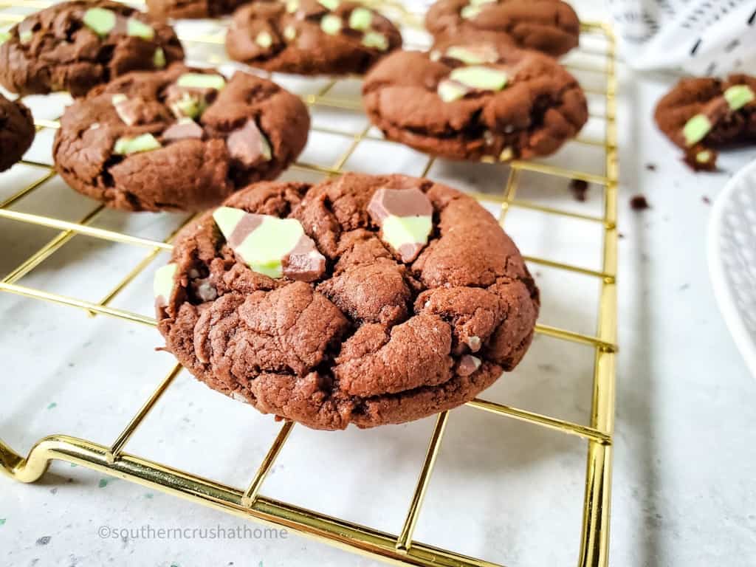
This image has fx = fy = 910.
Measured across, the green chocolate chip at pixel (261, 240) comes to 1.1 cm.
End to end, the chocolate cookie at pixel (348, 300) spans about 7.3 cm.
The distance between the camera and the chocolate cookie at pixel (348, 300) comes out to 17.1 cm.
